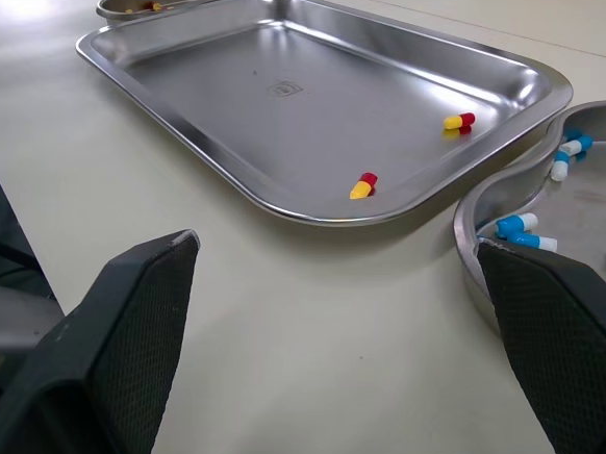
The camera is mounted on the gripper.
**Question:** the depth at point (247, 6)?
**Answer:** 0.377 m

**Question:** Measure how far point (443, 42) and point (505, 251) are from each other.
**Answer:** 0.238 m

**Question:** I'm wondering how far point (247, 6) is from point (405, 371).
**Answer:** 0.364 m

